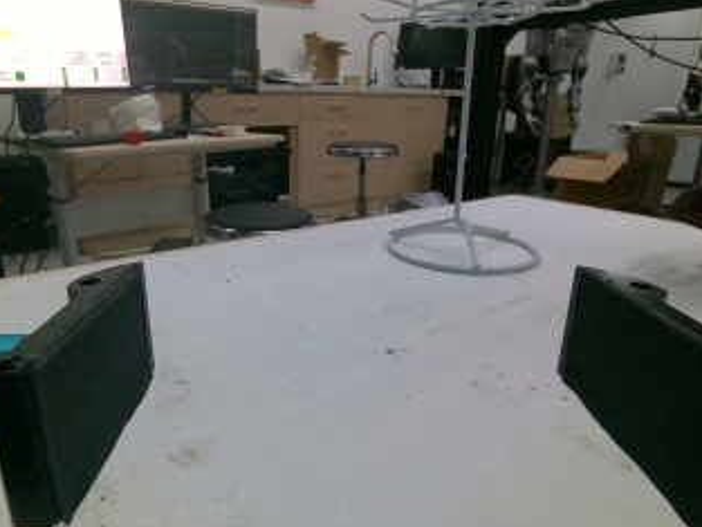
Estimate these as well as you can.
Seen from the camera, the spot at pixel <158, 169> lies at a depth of 182.7 centimetres.
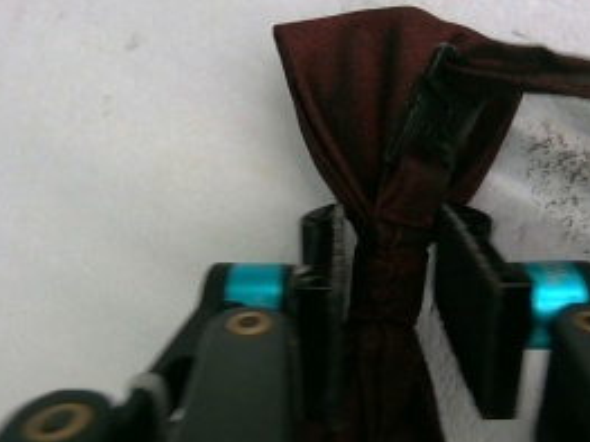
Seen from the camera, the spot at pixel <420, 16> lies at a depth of 9.8 centimetres.
